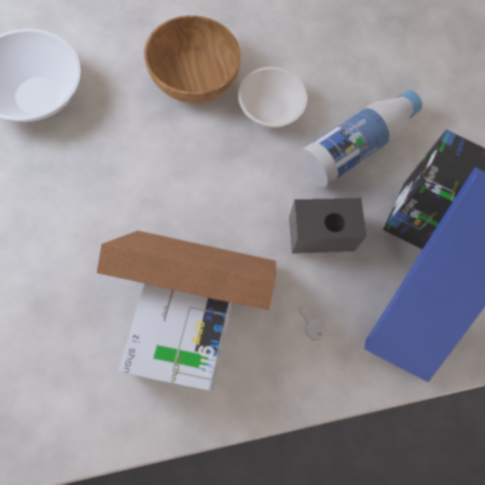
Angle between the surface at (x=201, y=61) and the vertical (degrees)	90
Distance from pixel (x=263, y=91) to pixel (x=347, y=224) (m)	0.211
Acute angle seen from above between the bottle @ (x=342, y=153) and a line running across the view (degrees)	36
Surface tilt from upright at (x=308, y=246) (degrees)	0
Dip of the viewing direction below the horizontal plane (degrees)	72
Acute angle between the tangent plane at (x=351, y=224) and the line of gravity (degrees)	90
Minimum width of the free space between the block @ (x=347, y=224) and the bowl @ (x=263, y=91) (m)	0.101
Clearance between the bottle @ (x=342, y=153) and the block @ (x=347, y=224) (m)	0.028
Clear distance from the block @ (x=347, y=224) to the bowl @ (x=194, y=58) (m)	0.158
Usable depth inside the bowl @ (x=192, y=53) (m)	0.038
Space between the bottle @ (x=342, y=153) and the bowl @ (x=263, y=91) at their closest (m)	0.035
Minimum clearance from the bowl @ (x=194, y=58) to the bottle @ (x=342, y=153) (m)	0.112
